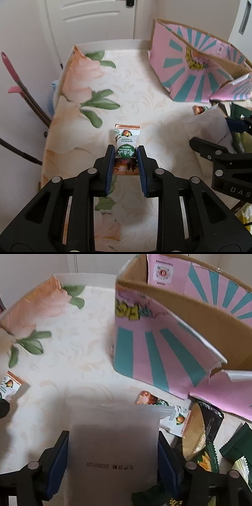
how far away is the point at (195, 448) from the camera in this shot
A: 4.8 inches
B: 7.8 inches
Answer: A: 4.8 inches
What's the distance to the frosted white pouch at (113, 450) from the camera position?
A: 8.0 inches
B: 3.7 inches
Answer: B: 3.7 inches
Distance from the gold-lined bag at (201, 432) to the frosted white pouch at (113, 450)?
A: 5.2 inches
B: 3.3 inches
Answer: B: 3.3 inches
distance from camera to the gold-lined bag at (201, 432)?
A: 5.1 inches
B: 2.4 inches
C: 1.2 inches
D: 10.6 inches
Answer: A: 5.1 inches
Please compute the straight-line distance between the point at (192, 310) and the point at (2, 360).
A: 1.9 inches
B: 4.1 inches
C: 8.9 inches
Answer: C: 8.9 inches
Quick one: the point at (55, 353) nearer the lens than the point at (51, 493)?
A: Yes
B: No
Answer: B: No
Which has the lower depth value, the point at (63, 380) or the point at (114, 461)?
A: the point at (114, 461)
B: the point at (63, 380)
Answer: A: the point at (114, 461)
